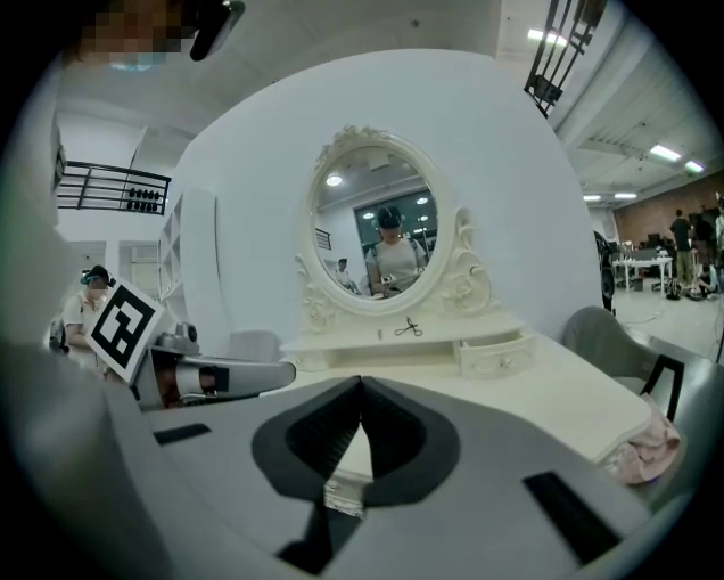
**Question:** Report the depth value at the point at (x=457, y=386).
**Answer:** 308 millimeters

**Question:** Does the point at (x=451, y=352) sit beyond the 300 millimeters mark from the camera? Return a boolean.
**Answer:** true

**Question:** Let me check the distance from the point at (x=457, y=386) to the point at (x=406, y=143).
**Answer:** 718 millimeters

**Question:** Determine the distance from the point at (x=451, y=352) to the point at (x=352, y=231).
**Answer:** 523 millimeters

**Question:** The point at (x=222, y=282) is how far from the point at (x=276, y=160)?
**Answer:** 816 millimeters

